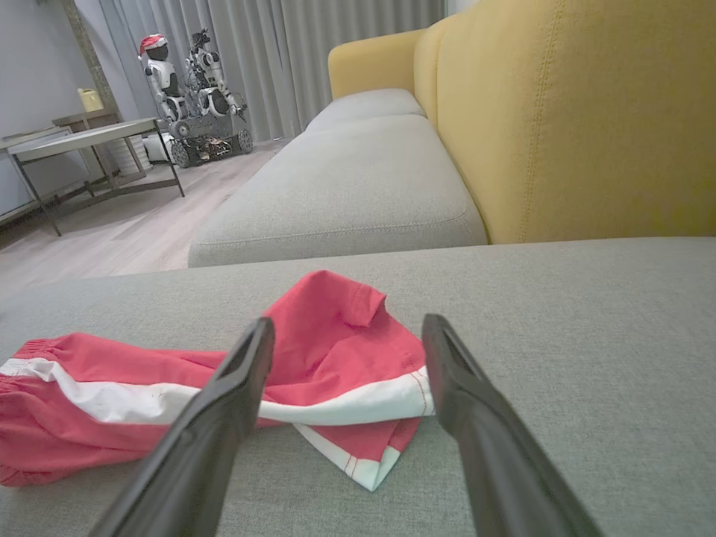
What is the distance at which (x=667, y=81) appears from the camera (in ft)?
1.47

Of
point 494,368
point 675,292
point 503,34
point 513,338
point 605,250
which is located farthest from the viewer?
point 503,34

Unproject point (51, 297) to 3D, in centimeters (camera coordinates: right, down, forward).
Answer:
(-42.5, 3.9, 48.1)

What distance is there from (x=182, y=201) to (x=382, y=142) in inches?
64.93

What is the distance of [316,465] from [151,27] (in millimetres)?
4339

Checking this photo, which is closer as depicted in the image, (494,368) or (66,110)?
(494,368)

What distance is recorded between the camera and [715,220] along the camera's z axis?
533 mm

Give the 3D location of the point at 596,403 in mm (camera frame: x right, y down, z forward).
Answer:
(148, 84, 225)

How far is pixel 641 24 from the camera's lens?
1.411ft

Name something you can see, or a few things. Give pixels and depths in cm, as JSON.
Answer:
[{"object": "yellow backrest", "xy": [596, 112], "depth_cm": 47.6}, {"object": "shorts", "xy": [179, 387], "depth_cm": 20.7}]

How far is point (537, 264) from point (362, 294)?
0.738 feet

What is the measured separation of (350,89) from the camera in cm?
280.9

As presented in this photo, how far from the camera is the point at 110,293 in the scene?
0.46 metres

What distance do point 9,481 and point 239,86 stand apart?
397.3 centimetres

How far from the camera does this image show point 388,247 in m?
0.63

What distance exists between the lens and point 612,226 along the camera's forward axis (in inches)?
21.32

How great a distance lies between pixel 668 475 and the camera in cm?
18.3

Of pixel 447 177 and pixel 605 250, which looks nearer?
pixel 605 250
